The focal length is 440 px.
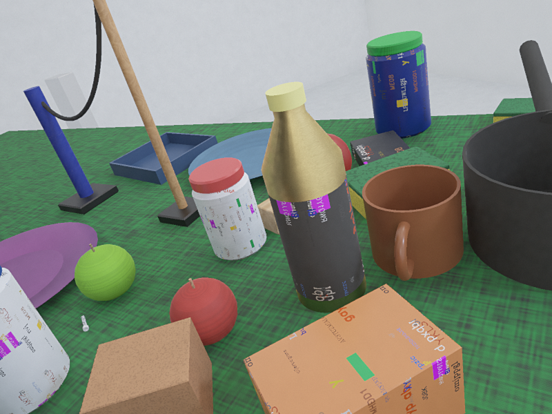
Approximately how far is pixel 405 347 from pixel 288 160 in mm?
158

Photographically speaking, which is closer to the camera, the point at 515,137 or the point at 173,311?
the point at 173,311

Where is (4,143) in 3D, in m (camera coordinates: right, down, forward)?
(-0.872, -0.203, 1.399)

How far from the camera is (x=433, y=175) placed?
443 millimetres

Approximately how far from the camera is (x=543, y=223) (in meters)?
0.337

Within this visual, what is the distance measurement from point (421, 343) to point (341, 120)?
61.4 cm

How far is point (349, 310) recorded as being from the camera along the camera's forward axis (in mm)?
311

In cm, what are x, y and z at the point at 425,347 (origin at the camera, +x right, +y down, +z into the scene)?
(9.2, 8.7, 26.9)

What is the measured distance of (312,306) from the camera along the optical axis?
410mm

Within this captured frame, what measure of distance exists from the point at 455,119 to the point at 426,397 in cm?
54.7

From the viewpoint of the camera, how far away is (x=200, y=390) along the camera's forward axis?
32.5cm

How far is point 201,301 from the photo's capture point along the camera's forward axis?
0.381 m

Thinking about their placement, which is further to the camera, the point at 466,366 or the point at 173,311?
the point at 173,311

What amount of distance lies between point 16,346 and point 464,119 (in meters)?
0.669

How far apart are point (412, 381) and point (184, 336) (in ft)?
0.572

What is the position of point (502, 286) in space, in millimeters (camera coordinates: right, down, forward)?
(199, 70, 382)

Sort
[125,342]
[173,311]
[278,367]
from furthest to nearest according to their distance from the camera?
[173,311], [125,342], [278,367]

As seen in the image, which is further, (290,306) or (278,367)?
(290,306)

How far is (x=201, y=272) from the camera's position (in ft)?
1.683

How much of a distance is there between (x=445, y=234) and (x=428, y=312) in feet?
0.238

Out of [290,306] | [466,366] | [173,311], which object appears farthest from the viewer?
[290,306]

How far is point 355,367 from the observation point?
10.60 inches

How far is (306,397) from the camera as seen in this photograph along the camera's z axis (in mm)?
260
